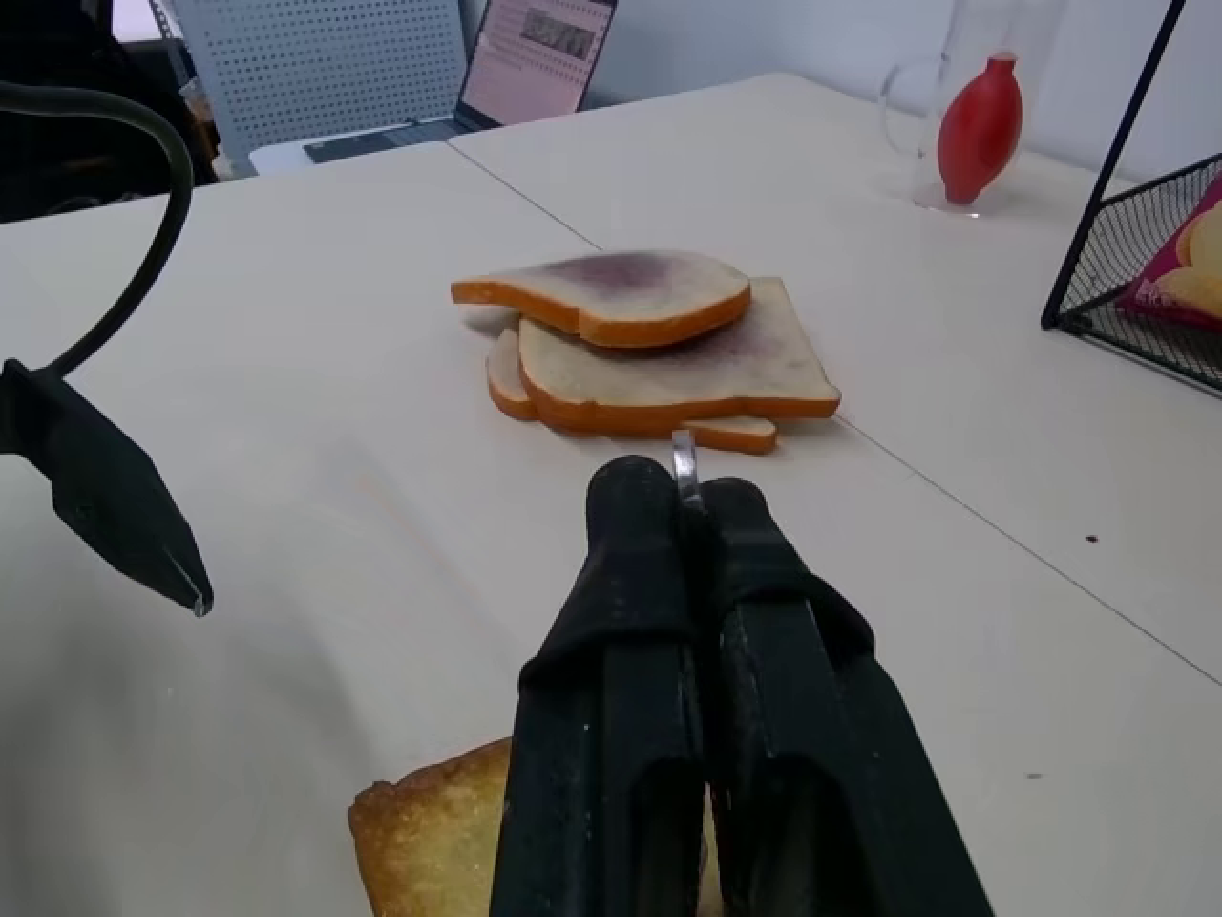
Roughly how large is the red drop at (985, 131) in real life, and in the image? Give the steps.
True span: about 5.4 cm
Edges: (949, 105), (1014, 152)
Span in pixels = sqrt((1014 - 949)^2 + (152 - 105)^2) = 80 px
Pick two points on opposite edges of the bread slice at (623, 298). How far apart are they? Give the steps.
True span: about 15.8 cm
Edges: (453, 298), (749, 298)
Span in pixels = 749 - 453 = 296 px
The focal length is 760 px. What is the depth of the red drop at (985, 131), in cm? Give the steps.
Distance = focal length * true span / span in pixels = 760 * 5.4 / 80 = 51.3 cm
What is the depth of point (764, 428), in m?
0.326
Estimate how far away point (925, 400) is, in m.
0.361
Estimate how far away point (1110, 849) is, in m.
0.204
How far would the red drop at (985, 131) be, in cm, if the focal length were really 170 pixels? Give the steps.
Distance = focal length * true span / span in pixels = 170 * 5.4 / 80 = 11.5 cm
